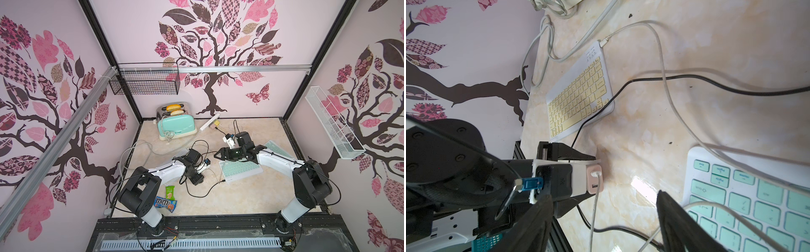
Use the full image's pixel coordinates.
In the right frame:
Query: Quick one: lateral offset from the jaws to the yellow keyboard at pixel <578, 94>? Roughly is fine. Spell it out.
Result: sixty millimetres left
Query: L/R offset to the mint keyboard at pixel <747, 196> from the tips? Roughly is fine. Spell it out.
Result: one hundred thirty-six millimetres right
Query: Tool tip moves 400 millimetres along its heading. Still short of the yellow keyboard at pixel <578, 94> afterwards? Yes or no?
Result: no
